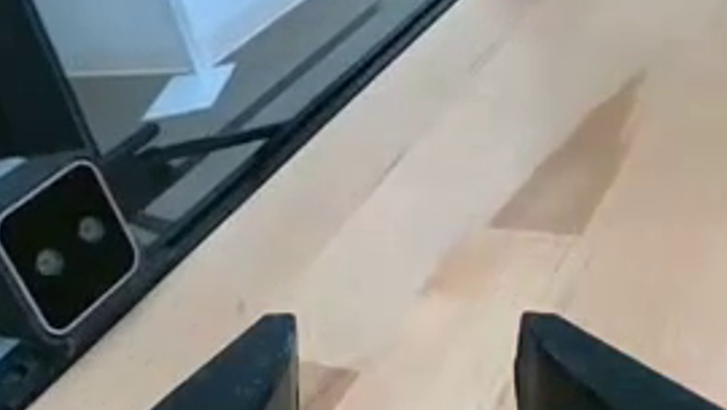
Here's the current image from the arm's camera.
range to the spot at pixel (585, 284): 0.24 m
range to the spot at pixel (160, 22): 2.90 m
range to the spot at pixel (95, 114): 2.87 m
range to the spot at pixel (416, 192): 0.31 m
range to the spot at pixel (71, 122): 2.26 m
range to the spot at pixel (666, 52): 0.35 m
